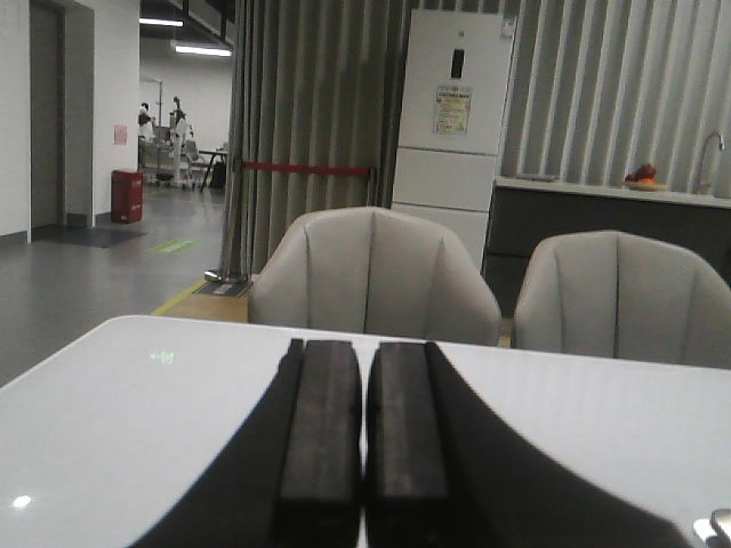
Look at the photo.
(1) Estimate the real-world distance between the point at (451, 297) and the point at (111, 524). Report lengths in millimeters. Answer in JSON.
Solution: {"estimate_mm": 795}
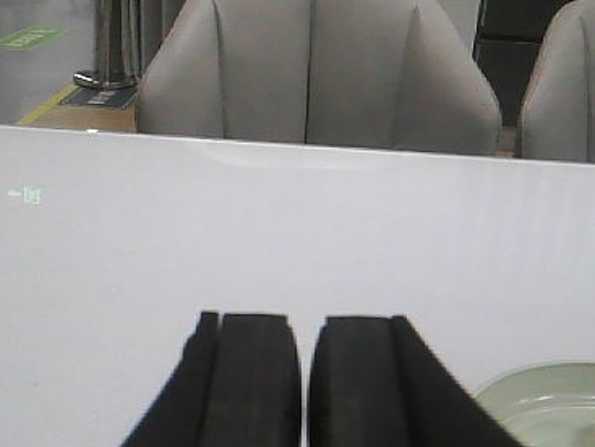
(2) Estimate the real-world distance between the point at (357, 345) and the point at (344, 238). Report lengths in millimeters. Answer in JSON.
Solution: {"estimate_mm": 549}
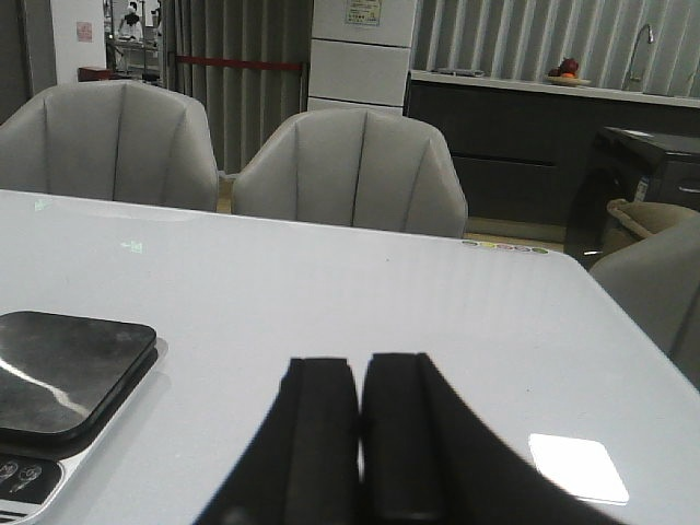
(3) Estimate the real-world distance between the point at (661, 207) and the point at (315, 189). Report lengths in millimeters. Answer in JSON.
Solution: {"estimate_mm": 1028}
